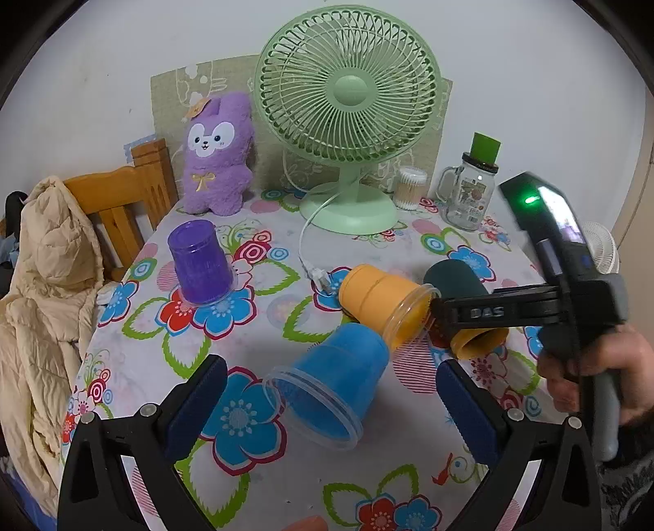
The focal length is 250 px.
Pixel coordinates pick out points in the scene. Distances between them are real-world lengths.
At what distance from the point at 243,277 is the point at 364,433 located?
22.2 centimetres

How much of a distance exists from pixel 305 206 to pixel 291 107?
19.2 centimetres

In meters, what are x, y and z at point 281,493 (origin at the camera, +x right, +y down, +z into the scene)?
(-0.036, 0.155, 0.137)

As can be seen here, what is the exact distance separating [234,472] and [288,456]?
46mm

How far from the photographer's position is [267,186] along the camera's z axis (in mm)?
480

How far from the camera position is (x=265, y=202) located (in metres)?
0.441

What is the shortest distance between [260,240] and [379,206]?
207 millimetres

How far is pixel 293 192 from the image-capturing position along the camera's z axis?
0.472 m

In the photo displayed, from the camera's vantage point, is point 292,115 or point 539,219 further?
point 292,115

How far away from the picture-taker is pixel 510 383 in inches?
8.09

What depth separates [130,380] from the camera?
181mm

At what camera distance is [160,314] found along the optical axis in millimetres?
244

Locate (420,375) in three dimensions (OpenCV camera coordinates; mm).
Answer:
(87, 86, 218)

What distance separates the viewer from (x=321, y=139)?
0.253 meters

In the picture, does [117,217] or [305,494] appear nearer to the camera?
[305,494]

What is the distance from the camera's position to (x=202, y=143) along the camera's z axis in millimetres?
326

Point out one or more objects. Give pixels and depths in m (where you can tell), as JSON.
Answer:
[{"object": "purple plush toy", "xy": [217, 155], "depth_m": 0.336}, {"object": "blue cup", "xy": [335, 380], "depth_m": 0.143}, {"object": "green desk fan", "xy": [348, 102], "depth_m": 0.210}, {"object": "beige coat", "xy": [45, 294]}, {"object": "purple cup", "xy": [200, 262], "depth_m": 0.227}]

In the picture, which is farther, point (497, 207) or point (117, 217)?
point (497, 207)
